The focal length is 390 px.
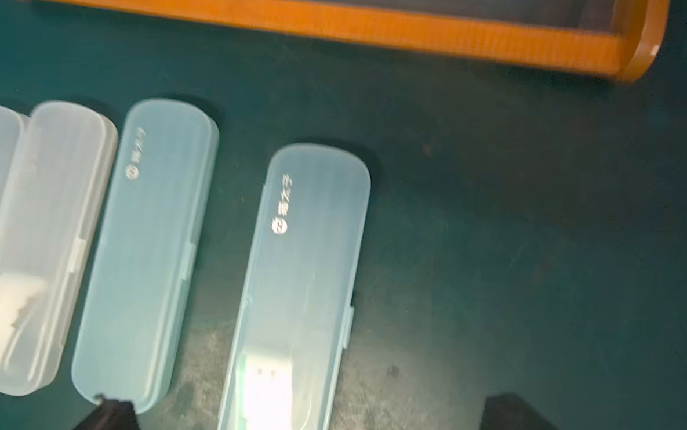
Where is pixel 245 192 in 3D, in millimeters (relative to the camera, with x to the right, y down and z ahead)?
(-76, -16, 290)

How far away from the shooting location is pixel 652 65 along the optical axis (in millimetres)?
275

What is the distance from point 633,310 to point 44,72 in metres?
0.474

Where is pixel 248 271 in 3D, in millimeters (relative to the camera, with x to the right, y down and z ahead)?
(-68, 37, 270)

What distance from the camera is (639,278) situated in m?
0.264

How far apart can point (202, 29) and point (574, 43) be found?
265 millimetres

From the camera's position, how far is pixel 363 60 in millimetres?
293

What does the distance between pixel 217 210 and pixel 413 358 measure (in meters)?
0.172

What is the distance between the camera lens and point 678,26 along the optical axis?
27.6cm

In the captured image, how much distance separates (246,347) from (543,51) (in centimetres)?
26.6

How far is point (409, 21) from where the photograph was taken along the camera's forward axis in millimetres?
271

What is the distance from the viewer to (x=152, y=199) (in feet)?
0.910

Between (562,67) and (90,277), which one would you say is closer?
(562,67)

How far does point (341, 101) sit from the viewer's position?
292mm

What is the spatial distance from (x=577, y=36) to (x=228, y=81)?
23.9 centimetres

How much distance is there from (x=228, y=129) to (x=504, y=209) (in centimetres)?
20.5

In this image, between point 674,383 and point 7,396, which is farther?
point 7,396

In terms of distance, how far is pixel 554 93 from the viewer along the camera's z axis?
279 mm

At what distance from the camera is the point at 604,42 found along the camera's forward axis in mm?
256

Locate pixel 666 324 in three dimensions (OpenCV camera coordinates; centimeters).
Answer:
(19.2, 6.1, 26.0)

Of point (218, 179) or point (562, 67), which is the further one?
point (218, 179)
